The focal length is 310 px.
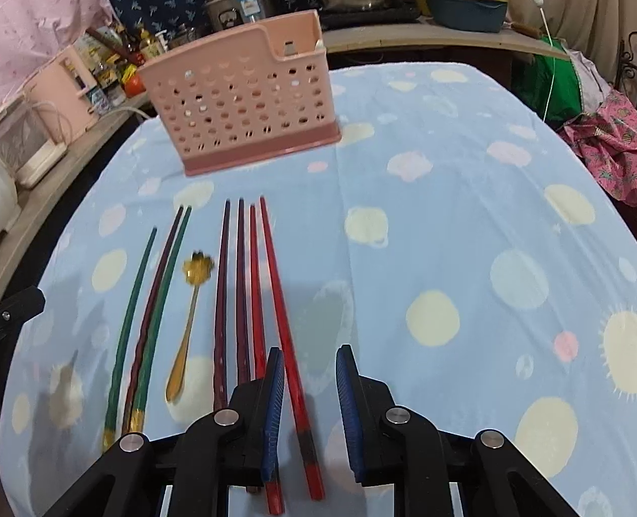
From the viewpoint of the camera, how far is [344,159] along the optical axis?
0.290m

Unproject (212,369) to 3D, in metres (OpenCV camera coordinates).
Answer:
(-0.068, 0.071, 0.184)

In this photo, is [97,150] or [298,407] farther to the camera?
[97,150]

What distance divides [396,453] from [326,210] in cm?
20.4

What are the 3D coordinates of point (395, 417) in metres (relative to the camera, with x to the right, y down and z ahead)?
(0.021, 0.042, 0.073)

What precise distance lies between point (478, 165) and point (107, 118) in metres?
0.789

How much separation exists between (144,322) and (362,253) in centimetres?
17.6

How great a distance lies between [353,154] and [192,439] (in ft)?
0.920

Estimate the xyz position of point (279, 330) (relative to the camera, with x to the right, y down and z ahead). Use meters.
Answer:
(-0.025, 0.045, 0.193)

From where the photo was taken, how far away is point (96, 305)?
0.793 feet

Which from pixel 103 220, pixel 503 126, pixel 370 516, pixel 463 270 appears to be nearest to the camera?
pixel 370 516

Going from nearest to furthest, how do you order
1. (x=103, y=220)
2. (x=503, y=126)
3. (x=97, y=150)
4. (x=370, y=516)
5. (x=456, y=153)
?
1. (x=370, y=516)
2. (x=456, y=153)
3. (x=503, y=126)
4. (x=103, y=220)
5. (x=97, y=150)

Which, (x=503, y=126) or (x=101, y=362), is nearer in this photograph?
(x=101, y=362)

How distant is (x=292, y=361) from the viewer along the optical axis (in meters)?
0.178

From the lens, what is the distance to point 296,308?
0.660ft

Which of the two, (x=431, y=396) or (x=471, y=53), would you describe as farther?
(x=471, y=53)

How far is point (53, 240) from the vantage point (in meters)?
0.373

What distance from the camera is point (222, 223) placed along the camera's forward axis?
0.882ft

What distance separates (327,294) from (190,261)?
0.115 meters

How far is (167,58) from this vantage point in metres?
0.225

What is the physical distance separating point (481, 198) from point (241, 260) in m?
0.198

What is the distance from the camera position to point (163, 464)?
0.059 meters

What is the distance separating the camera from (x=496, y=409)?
0.136m
